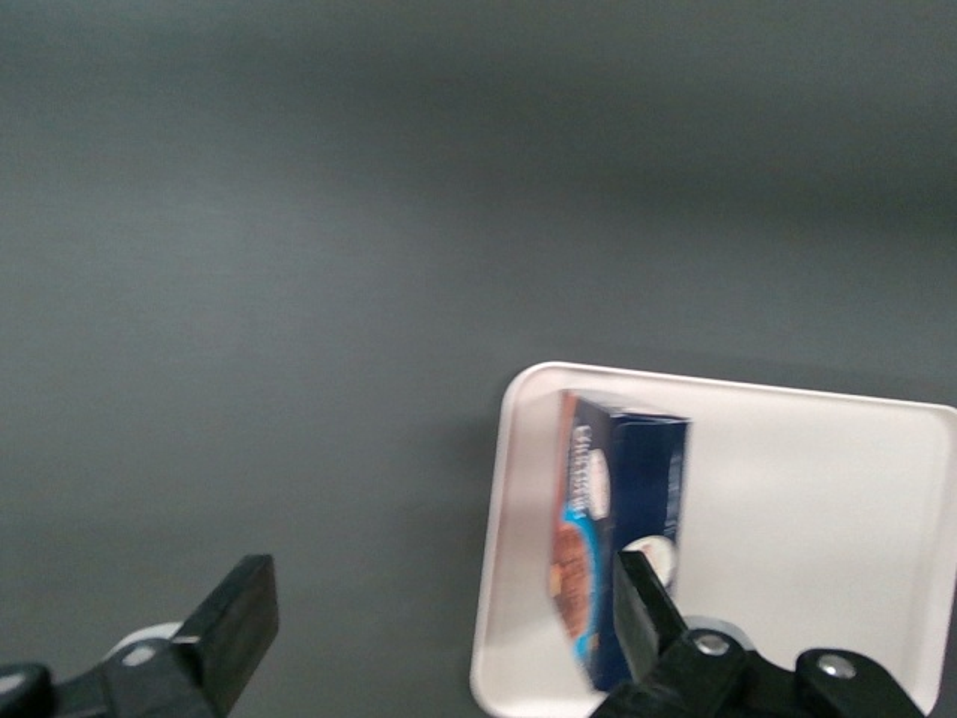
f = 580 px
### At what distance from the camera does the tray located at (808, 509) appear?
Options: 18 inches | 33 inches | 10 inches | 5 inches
18 inches

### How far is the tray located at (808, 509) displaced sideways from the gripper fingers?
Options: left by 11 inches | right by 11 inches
right by 11 inches

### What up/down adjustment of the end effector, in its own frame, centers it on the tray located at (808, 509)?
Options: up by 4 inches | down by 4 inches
down by 4 inches

